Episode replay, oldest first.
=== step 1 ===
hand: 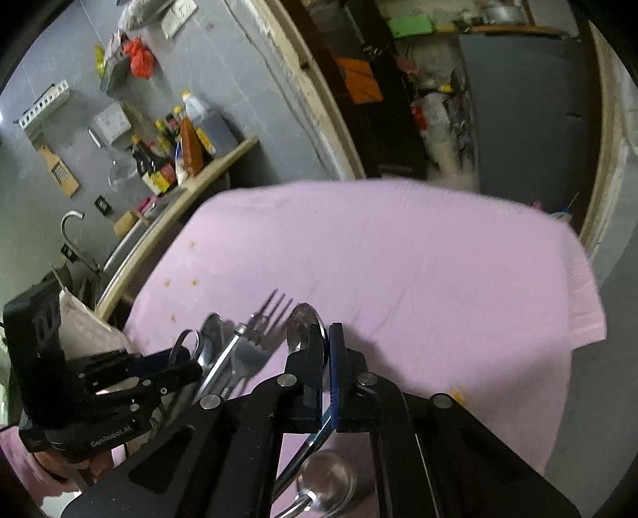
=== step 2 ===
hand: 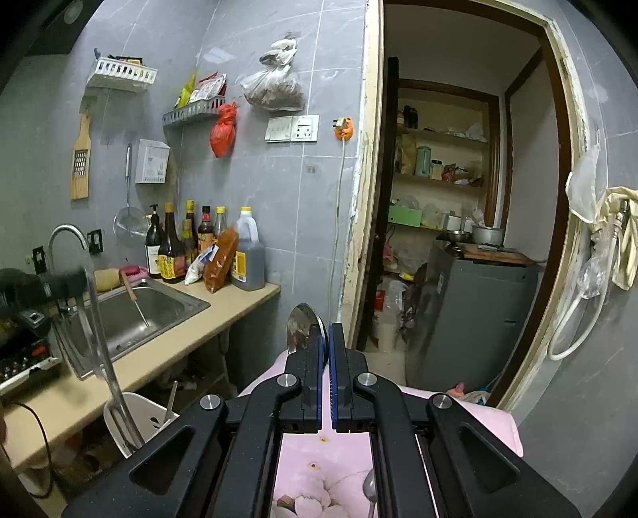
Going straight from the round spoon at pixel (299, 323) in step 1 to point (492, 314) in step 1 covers 106 mm.
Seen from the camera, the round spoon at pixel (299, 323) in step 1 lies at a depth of 129 mm.
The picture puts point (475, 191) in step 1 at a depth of 1118 mm.
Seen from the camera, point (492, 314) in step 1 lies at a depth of 106 mm.
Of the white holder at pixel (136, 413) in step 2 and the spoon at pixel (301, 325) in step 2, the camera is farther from the white holder.
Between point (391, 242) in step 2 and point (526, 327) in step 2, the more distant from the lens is point (391, 242) in step 2.
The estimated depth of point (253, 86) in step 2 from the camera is 547 mm.
